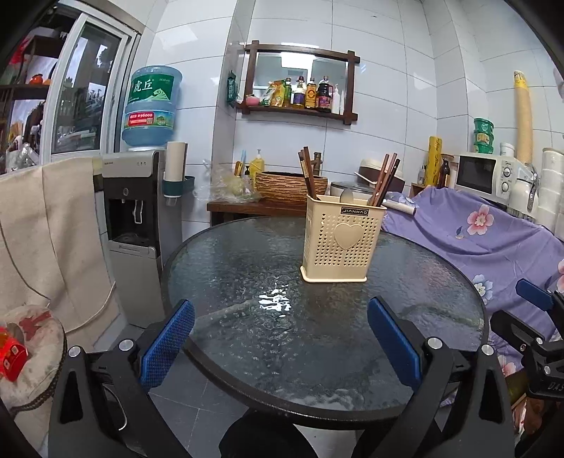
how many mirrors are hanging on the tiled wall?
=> just one
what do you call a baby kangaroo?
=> a joey
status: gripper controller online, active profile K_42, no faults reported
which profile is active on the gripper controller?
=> the active profile is K_42.
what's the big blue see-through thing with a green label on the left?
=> it's a large water bottle sitting on a water dispenser.
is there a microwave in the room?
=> yes, there is
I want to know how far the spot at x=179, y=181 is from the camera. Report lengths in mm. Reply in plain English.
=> I'd estimate 811 mm.
